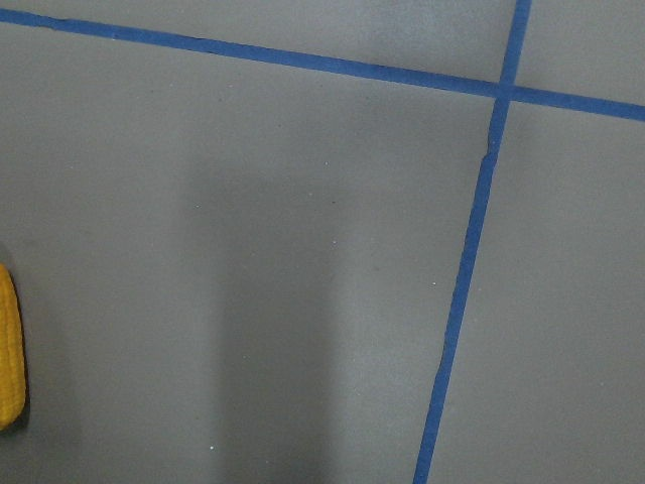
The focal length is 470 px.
Give me the depth of pixel <335, 158>. In mm, please. Roughly is fine.
337 millimeters
Estimate the camera's range to pixel <337, 420>. In mm, please. Roughly is fine.
354 millimeters
What's the z-distance of pixel <503, 226> from the camera (mm)? Roughly is fine.
328 millimeters
If you measured straight from pixel <335, 158> to pixel <206, 61> with a ruler, what would you get (mm)? Roughly is fine.
119 millimeters
From the camera, how far is pixel <399, 350> (mm)? Roughly is fine.
344 millimeters
